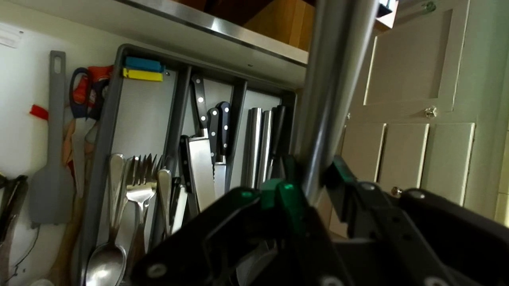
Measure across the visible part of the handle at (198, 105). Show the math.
Actual size: about 9.9 cm
Edges: (195, 74), (202, 129)
Apparent size = sqrt((202 - 195)^2 + (129 - 74)^2) = 55 px
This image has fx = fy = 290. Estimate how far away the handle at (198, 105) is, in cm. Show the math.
Depth = focal length * actual size / apparent size = 290 * 9.9 / 55 = 52.2 cm
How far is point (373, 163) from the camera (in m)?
1.07
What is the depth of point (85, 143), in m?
0.47
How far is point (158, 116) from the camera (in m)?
0.52
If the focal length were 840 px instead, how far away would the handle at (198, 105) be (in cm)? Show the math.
Depth = focal length * actual size / apparent size = 840 * 9.9 / 55 = 151.2 cm
